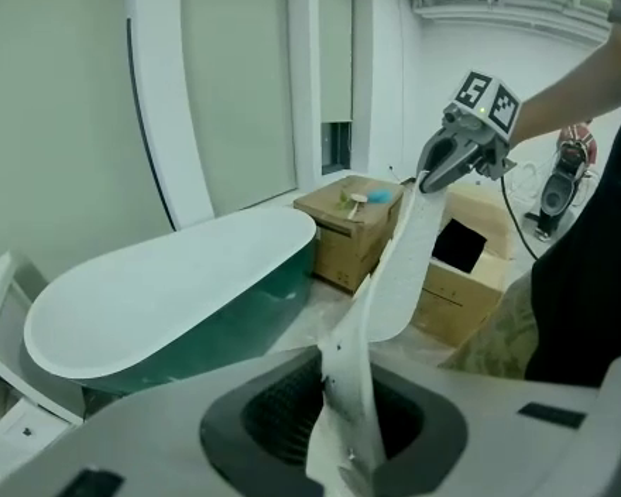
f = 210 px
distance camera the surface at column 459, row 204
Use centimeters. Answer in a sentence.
The surface at column 459, row 204 appears at a camera distance of 112.1 centimeters.

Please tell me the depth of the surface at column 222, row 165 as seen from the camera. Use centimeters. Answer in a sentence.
In this image, the depth of the surface at column 222, row 165 is roughly 127.7 centimeters.

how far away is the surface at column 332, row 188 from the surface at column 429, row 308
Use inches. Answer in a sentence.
A string stretched from the surface at column 429, row 308 to the surface at column 332, row 188 would measure 40.3 inches.

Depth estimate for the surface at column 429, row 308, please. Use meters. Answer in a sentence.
The z-distance from the camera to the surface at column 429, row 308 is 1.012 meters.

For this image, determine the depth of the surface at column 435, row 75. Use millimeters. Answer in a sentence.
The distance between the lens and the surface at column 435, row 75 is 2397 millimeters.

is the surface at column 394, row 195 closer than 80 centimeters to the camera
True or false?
false

